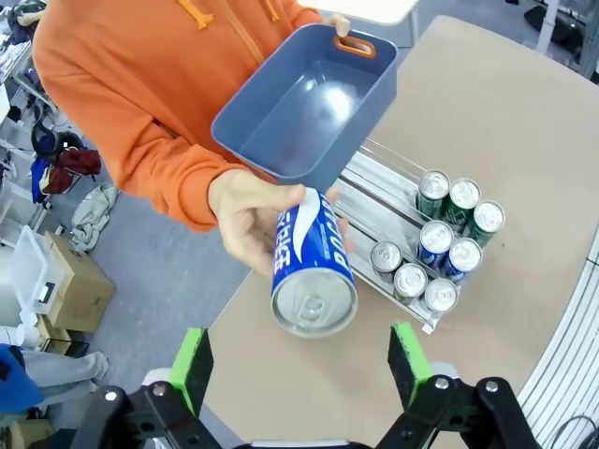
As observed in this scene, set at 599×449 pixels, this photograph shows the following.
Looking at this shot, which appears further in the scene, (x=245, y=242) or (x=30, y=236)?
(x=30, y=236)

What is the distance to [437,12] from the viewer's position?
190.4cm

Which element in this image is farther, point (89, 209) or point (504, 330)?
point (89, 209)

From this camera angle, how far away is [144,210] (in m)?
2.051

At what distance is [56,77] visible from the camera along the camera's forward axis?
1.196 ft

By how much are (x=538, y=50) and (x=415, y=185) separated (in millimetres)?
1596

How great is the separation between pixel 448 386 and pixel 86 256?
247.4cm

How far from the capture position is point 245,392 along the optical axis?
0.636 meters

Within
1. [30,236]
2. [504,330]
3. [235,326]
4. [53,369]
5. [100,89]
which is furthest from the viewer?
[30,236]

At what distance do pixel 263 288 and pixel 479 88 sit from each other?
691mm

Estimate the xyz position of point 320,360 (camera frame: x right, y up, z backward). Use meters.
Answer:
(0.037, -0.259, -0.617)

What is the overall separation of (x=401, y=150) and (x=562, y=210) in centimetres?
38.3

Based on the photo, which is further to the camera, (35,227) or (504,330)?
(35,227)

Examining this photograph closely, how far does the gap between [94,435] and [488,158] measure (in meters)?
0.758

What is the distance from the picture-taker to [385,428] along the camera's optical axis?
0.540 m

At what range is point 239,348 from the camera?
26.40 inches

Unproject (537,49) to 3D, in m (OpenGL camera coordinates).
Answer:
(1.325, 0.996, -1.359)

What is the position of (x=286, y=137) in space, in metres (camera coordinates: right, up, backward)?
(-0.024, 0.148, -0.549)

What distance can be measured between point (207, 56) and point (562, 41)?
2.451m

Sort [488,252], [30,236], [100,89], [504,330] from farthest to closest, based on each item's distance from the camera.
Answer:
[30,236] → [488,252] → [504,330] → [100,89]

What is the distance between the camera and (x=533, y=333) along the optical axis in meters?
0.510

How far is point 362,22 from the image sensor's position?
6.580 ft

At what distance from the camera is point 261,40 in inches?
21.06
